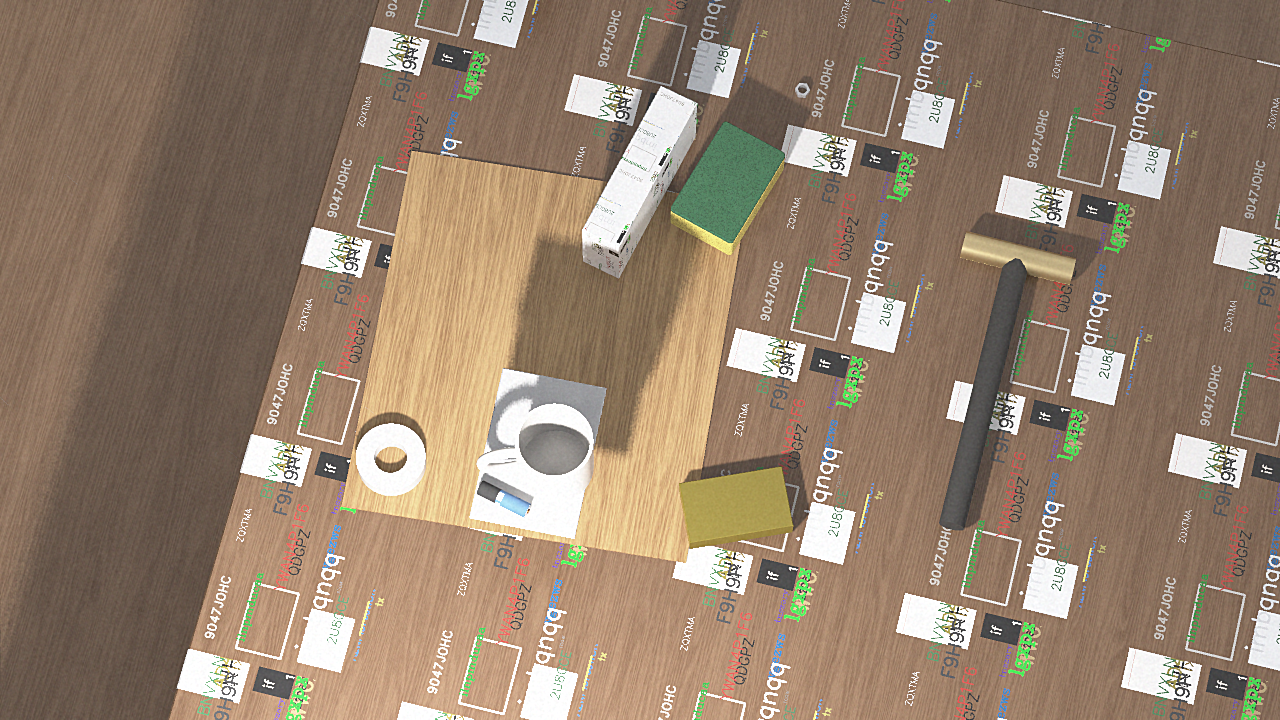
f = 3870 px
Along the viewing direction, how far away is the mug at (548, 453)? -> 3.56 m
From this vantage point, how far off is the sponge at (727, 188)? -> 3.76 m
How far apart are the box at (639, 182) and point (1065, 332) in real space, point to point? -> 0.44 m
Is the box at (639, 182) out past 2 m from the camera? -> Yes
